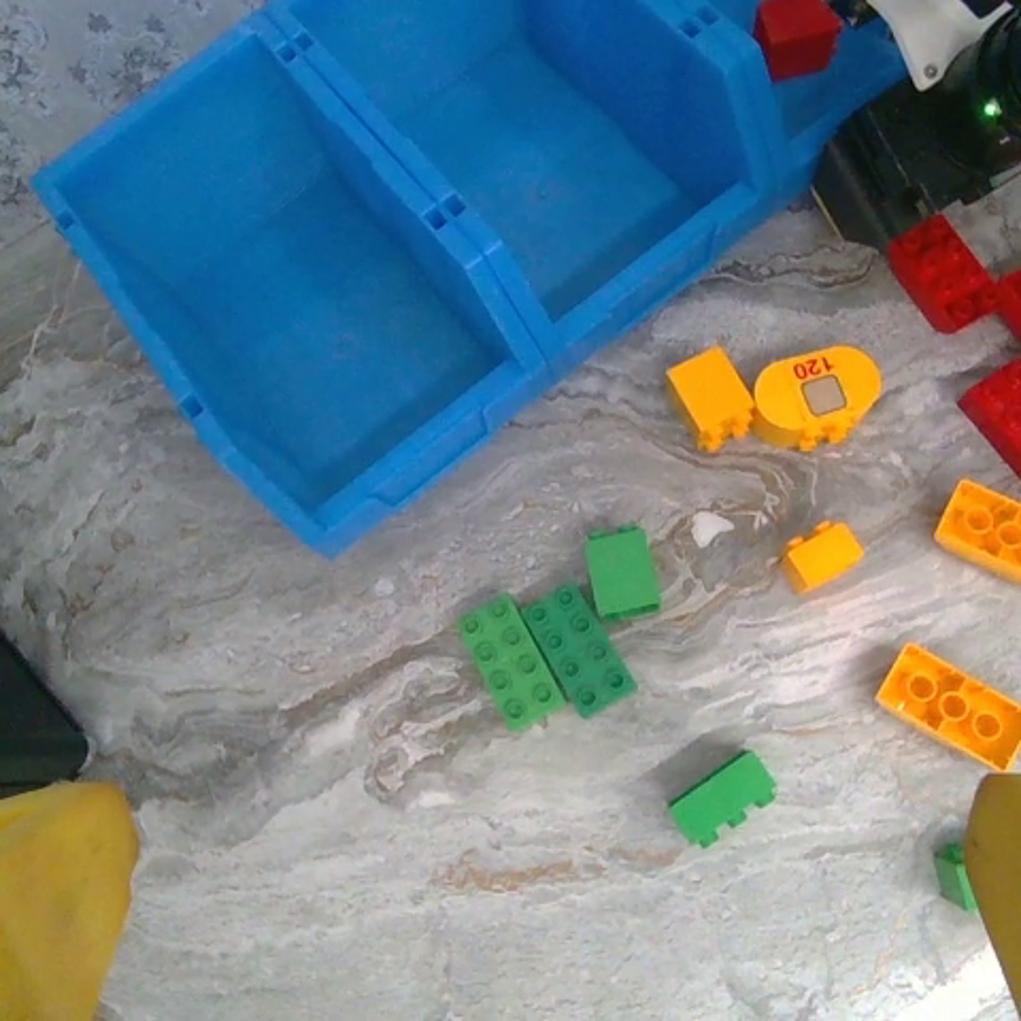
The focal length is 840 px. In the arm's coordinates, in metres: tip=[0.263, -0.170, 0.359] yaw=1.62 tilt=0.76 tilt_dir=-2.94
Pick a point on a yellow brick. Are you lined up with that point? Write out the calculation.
Yellow brick: at (988, 530)
Going straight down, the gripper lands at: (644, 787)
Gap right in the picture ~ 0.173 m
Gap up in the picture ~ 0.120 m
Picture right, in the arm's axes = (cos(yaw), sin(yaw)) = (cos(1.62), sin(1.62)) = (-0.049, 0.999)
Picture up, in the arm's axes = (-sin(yaw), cos(yaw)) = (-0.999, -0.049)
Move = gap right * picture right + gap up * picture up = 0.173 * (-0.049, 0.999) + 0.120 * (-0.999, -0.049) = (-0.128, 0.167) m
New position = tip + move = (0.263, -0.170) + (-0.128, 0.167) = (0.135, -0.003) m
Length of the move = sqrt((-0.128)**2 + 0.167**2) = 0.210 m
Lined up (within 0.02 m)? 0.210 >= 0.02, so no
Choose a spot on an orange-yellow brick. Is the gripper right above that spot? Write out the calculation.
Orange-yellow brick: at (928, 690)
Going straight down, the gripper lands at: (644, 787)
Gap right in the picture ~ 0.136 m
Gap up in the picture ~ 0.044 m
Picture right, in the arm's axes = (cos(yaw), sin(yaw)) = (cos(1.62), sin(1.62)) = (-0.049, 0.999)
Picture up, in the arm's axes = (-sin(yaw), cos(yaw)) = (-0.999, -0.049)
Move = gap right * picture right + gap up * picture up = 0.136 * (-0.049, 0.999) + 0.044 * (-0.999, -0.049) = (-0.051, 0.134) m
New position = tip + move = (0.263, -0.170) + (-0.051, 0.134) = (0.212, -0.036) m
Length of the move = sqrt((-0.051)**2 + 0.134**2) = 0.143 m
Lined up (within 0.02 m)? 0.143 >= 0.02, so no
